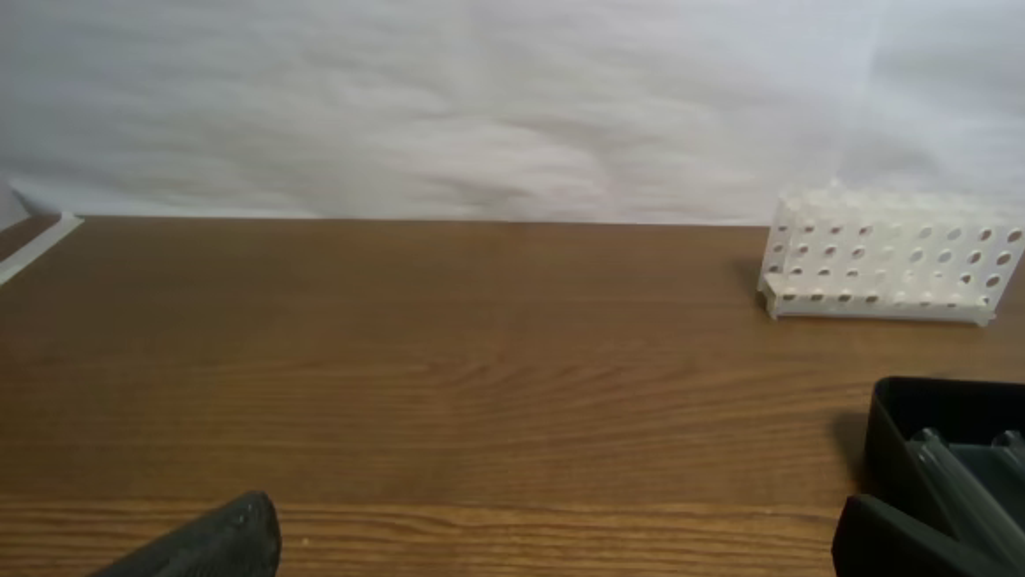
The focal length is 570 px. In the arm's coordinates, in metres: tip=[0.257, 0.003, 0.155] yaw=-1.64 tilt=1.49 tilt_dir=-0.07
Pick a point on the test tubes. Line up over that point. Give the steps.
Test tubes: at (974, 500)
Spot straight below the gripper: below the picture
Offset right in the picture ≈ 0.216 m
Offset up in the picture ≈ 0.158 m
Picture right, in the arm's axes = (cos(yaw), sin(yaw)) = (cos(-1.64), sin(-1.64)) = (-0.069, -0.998)
Picture up, in the arm's axes = (-sin(yaw), cos(yaw)) = (0.998, -0.069)
Move = offset right · picture right + offset up · picture up = 0.216 · (-0.069, -0.998) + 0.158 · (0.998, -0.069) = (0.143, -0.226) m
Goal = tip + move = (0.257, 0.003) + (0.143, -0.226) = (0.400, -0.223) m
Length of the move = √(0.143² + (-0.226)²) = 0.267 m
Lined up already (within 0.02 m)? 0.267 ≥ 0.02, so no
